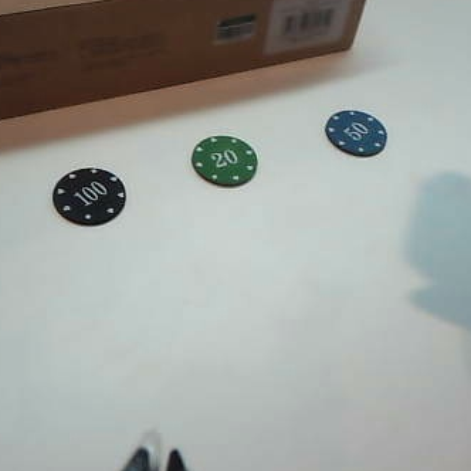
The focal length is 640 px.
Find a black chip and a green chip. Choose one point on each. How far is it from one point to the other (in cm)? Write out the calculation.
Black chip: pixel (90, 196), depth ≈ 34.5 cm
Green chip: pixel (223, 159), depth ≈ 37.2 cm
Difference in the image plane ≈ 7.5 cm
Depth difference = 37.2 - 34.5 = 2.7 cm
Straight-line distance = sqrt(difference in the image plane^2 + depth difference^2) = sqrt(7.5^2 + 2.7^2) = 8.0 cm
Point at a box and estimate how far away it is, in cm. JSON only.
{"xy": [17, 31], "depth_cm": 33.8}
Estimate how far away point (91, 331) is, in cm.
29.7
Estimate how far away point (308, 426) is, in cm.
27.9
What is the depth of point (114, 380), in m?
0.283
